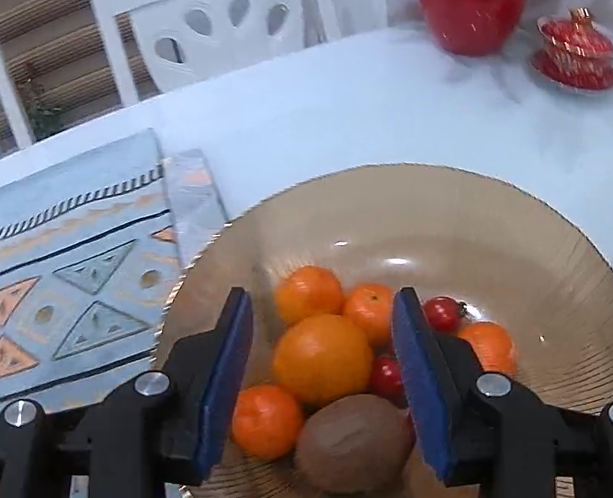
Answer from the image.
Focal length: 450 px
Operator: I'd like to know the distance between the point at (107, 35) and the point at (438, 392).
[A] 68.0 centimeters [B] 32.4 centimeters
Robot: A
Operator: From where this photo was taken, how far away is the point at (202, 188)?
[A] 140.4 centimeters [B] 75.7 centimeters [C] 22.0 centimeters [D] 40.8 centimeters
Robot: D
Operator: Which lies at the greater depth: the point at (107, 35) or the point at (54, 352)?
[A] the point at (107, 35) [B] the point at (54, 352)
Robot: A
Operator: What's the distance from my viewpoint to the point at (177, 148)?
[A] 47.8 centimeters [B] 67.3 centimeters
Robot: A
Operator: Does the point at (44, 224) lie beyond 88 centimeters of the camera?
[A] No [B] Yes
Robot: A
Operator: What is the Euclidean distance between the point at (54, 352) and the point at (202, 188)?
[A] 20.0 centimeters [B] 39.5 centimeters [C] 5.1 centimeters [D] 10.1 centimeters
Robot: A
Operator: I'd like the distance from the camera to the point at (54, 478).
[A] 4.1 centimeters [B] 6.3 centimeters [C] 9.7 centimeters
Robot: B
